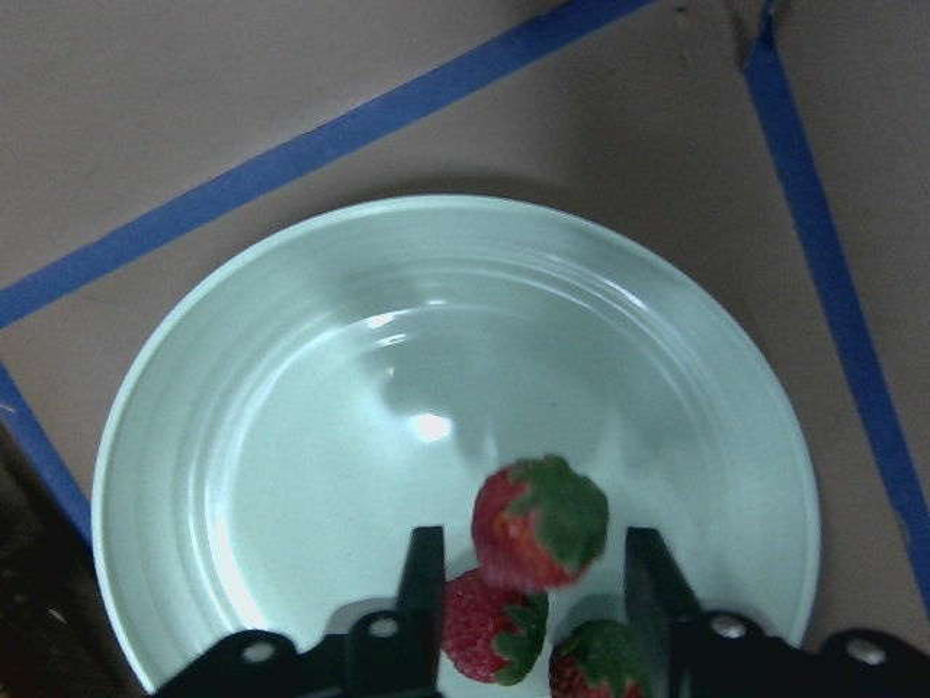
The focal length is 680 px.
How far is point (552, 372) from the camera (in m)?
0.191
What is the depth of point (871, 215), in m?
0.183
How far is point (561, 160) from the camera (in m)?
0.182
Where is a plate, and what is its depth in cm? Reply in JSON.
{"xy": [324, 403], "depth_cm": 19.5}
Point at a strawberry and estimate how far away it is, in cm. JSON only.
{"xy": [541, 512], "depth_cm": 15.9}
